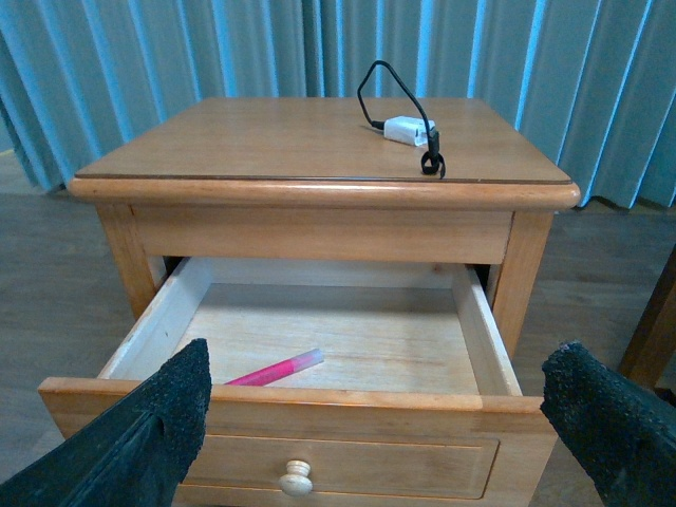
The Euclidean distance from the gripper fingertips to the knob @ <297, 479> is 25 centimetres.
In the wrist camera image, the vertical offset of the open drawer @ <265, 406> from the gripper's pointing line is 16 centimetres down.
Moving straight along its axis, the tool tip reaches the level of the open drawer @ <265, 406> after 12 centimetres.
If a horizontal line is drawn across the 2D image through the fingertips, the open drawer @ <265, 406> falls below it.
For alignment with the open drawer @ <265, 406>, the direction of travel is left.
